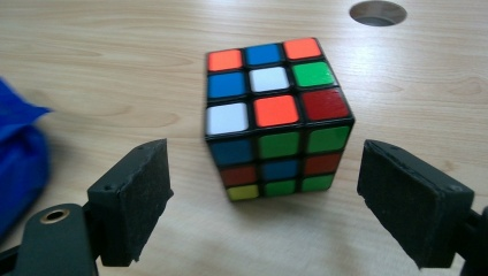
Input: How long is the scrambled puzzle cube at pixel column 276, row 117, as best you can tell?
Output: ~3.0 inches.
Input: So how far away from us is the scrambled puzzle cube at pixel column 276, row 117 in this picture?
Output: ~3.6 inches.
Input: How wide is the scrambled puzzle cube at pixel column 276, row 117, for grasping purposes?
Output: ~2.1 inches.
